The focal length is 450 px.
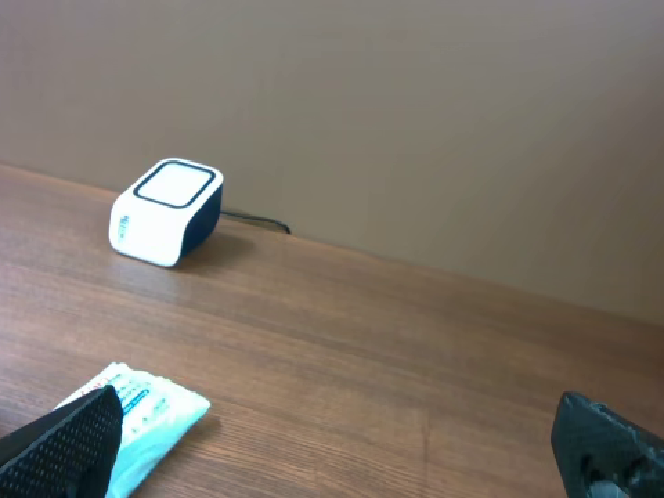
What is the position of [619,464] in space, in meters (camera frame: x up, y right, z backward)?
(-0.036, 0.047, -0.073)

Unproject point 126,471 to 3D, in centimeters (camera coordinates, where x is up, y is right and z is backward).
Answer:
(-13.0, -12.0, -26.3)

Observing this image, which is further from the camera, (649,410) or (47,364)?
(649,410)

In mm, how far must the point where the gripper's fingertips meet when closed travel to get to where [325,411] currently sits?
278

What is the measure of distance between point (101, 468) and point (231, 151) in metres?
0.568

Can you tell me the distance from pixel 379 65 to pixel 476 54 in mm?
114

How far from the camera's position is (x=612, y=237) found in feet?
1.919

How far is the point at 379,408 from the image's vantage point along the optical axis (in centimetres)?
37.2

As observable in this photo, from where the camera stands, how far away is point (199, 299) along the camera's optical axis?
0.462 m

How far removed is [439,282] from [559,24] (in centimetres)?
33.6

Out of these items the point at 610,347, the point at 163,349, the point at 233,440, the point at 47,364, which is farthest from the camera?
the point at 610,347

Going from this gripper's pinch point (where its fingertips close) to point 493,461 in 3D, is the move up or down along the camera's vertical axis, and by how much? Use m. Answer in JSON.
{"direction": "down", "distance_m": 0.129}

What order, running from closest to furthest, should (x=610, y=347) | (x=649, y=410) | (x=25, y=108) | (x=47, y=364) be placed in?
(x=47, y=364)
(x=649, y=410)
(x=610, y=347)
(x=25, y=108)

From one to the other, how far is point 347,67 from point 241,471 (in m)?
0.456

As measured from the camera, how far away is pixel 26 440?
0.069m

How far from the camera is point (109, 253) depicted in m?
0.506

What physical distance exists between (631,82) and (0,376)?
2.217ft

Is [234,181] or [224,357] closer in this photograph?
[224,357]

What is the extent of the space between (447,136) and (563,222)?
194 mm

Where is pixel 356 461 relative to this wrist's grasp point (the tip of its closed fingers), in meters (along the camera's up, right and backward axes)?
(-0.117, 0.016, -0.225)

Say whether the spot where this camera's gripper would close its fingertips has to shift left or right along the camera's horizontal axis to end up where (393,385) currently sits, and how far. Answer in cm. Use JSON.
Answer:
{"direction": "right", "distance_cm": 5.4}

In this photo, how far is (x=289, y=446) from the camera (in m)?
0.320

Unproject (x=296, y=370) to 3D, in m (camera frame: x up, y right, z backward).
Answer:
(-0.106, -0.031, -0.394)

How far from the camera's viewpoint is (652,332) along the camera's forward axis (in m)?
0.599

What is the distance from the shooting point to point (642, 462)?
6.8 centimetres

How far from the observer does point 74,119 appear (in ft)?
2.084

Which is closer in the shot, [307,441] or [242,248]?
[307,441]
